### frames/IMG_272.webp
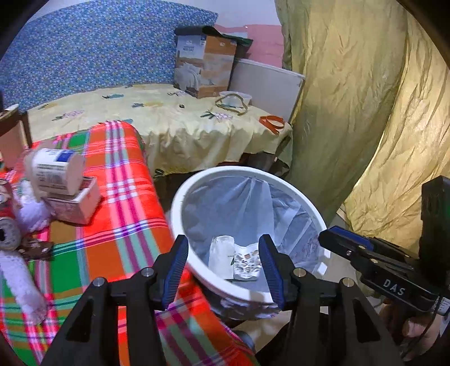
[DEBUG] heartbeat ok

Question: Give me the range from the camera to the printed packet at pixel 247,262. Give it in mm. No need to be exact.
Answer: 330

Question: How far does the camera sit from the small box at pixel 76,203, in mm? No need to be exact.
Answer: 136

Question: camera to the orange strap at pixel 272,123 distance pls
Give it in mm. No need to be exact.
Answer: 877

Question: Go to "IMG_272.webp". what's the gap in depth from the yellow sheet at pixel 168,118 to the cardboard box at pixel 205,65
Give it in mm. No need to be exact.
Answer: 309

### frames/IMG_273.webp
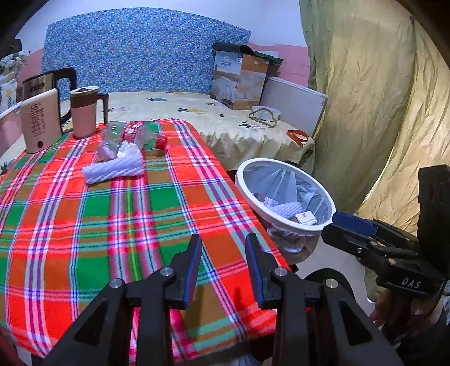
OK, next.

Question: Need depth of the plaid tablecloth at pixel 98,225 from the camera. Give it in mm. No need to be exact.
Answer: 184

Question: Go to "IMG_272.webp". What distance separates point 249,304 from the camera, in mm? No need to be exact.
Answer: 151

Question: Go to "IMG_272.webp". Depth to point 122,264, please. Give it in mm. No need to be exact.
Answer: 145

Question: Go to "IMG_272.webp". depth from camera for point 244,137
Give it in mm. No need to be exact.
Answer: 772

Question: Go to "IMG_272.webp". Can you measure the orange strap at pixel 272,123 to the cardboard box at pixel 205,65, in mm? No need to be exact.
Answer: 636

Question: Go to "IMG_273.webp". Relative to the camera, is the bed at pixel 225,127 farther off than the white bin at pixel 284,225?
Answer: Yes.

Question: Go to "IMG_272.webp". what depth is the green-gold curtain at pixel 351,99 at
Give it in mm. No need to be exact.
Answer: 603

